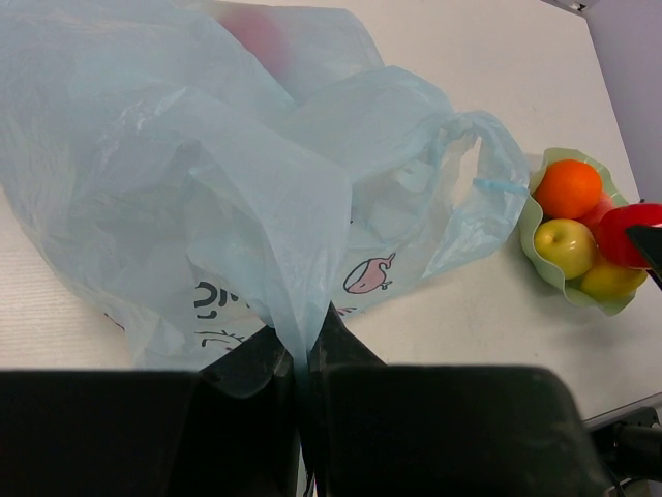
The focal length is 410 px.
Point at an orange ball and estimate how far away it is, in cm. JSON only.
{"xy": [569, 192], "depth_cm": 48.8}
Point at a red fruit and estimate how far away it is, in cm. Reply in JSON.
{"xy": [614, 245], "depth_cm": 45.3}
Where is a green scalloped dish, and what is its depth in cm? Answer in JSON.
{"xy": [550, 271], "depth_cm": 48.8}
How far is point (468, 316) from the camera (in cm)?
46.8
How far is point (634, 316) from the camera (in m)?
0.616
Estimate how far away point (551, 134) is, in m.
0.638
